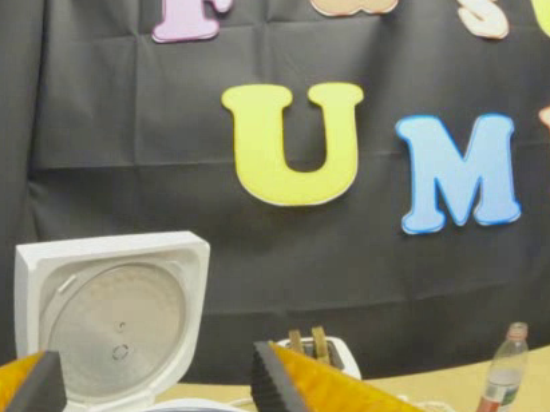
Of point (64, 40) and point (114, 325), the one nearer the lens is point (114, 325).
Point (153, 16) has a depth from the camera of 107.0 cm.
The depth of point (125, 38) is 106.1 cm.
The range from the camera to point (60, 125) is 101.8 cm.
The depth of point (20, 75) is 96.9 cm.
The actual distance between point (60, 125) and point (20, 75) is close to 20.8 cm.
